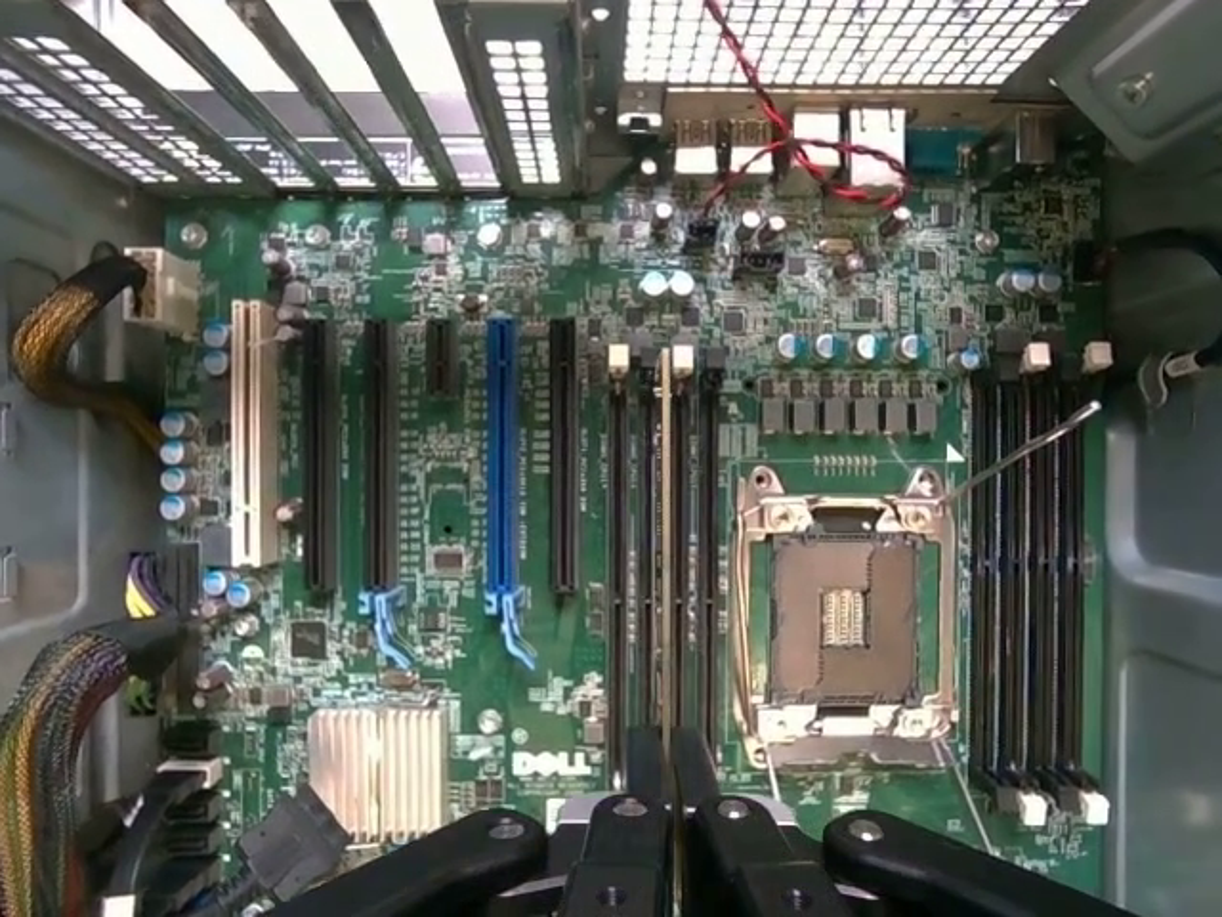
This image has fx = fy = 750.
The CPU socket at [841, 614] has a width of 7.8 cm.
Relative to the camera, the CPU socket at [841, 614] sits at a depth of 25.9 cm.
